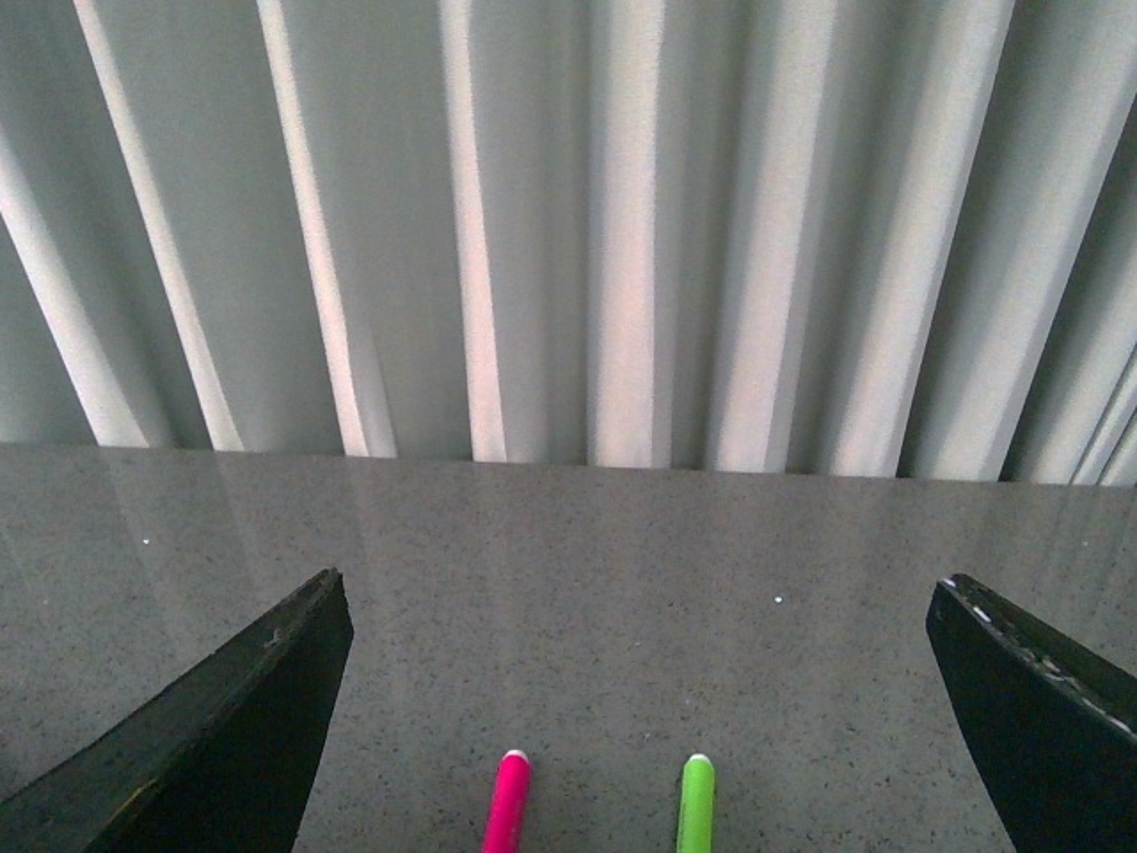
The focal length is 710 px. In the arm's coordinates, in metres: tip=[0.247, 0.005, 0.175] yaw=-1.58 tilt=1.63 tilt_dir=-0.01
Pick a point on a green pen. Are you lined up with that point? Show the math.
Green pen: at (697, 800)
Where the gripper would land, going straight down: below the image
Offset right in the image ≈ 0.047 m
Offset up in the image ≈ 0.151 m
Image right, in the arm's axes = (cos(yaw), sin(yaw)) = (cos(-1.58), sin(-1.58)) = (-0.009, -1.000)
Image up, in the arm's axes = (-sin(yaw), cos(yaw)) = (1.000, -0.009)
Move = offset right × image right + offset up × image up = 0.047 × (-0.009, -1.000) + 0.151 × (1.000, -0.009) = (0.151, -0.048) m
Target = tip + move = (0.247, 0.005) + (0.151, -0.048) = (0.398, -0.043) m
Distance to move = √(0.151² + (-0.048)²) = 0.158 m
Lined up (within 0.02 m)? 0.158 ≥ 0.02, so no
